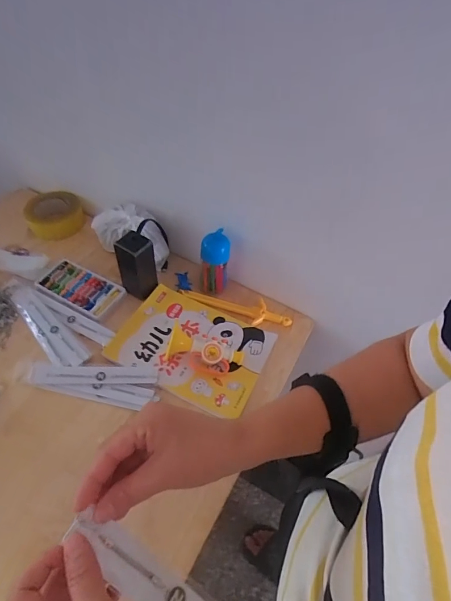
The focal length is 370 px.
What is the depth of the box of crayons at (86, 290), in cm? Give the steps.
Edge pixels: (46, 273), (114, 306)
True size ≈ 14.8 cm
Size in pixels = sqrt((114 - 46)^2 + (306 - 273)^2) = 76 px
Depth = focal length * true size / size in pixels = 370 * 14.8 / 76 = 72.1 cm
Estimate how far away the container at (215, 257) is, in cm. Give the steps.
Edge pixels: (215, 230), (215, 295)
True size ≈ 12.2 cm
Size in pixels = 295 - 230 = 65 px
Depth = focal length * true size / size in pixels = 370 * 12.2 / 65 = 69.4 cm
